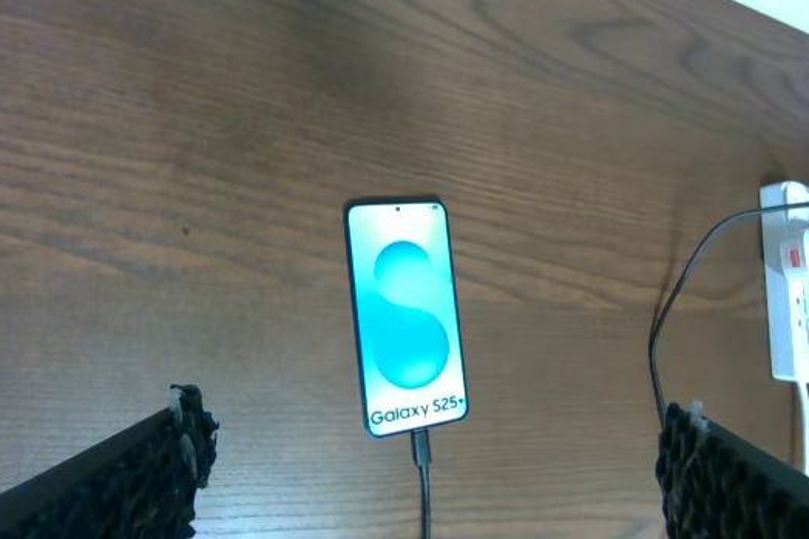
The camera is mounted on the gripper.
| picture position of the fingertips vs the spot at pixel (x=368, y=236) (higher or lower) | lower |
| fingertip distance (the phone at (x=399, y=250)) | 10.1 in |
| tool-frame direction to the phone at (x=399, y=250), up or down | down |
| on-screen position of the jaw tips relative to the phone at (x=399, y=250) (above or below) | below |
